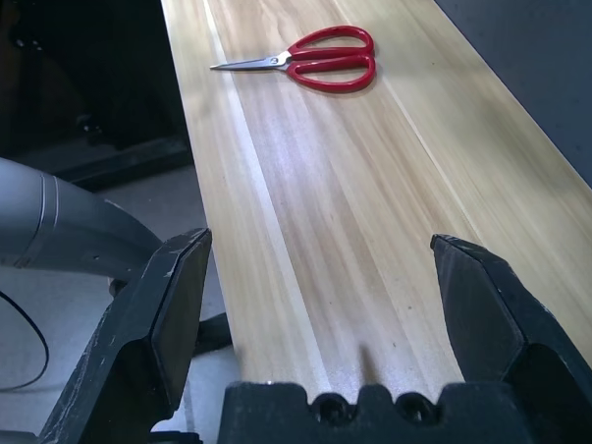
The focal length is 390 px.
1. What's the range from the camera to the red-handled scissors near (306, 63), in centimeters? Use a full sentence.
Measured from the camera, the red-handled scissors near (306, 63) are 39.1 cm away.
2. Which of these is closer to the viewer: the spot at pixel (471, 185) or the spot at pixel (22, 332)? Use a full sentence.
Of the spot at pixel (471, 185) and the spot at pixel (22, 332), the lower depth value goes to the spot at pixel (471, 185).
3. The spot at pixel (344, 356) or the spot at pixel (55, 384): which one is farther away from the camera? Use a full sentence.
Of the spot at pixel (344, 356) and the spot at pixel (55, 384), the one farther from the camera is the spot at pixel (55, 384).
